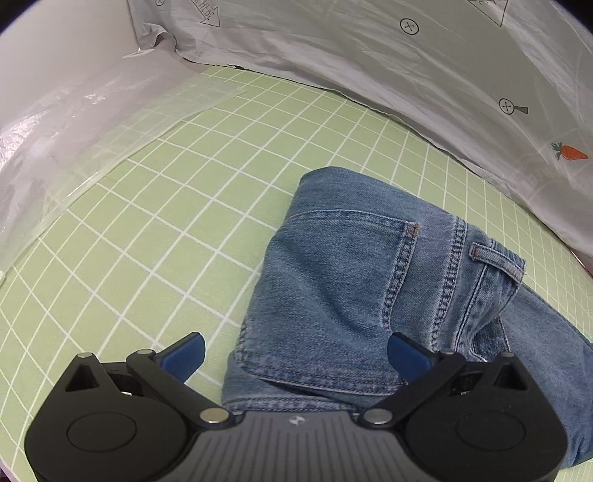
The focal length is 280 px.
Prompt: how far pixel [453, 114] from pixel [249, 314]
In cm, please. Answer in JSON.
Response: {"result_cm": 42}

Prompt: I'd like the distance from the camera to pixel [249, 314]. In cm, please. Answer in JSON.
Response: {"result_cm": 19}

Prompt: From this vantage point, how far off is pixel [379, 187], in cm? Answer in JSON.
Response: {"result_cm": 20}

Prompt: Check whether the distance from the camera to pixel [122, 254] exceeds 50 cm. Answer in JSON.
Response: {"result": false}

Prompt: Estimate the camera's range to pixel [460, 329]. In cm, please. Answer in JSON.
Response: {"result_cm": 18}

Prompt: How far apart, point to point, are pixel [477, 83] and pixel [379, 187], in cm? Answer in JSON.
Response: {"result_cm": 31}

Prompt: Hey, which is nearer the camera, pixel [453, 114] or pixel [320, 191]? Answer in JSON.
Response: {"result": "pixel [320, 191]"}

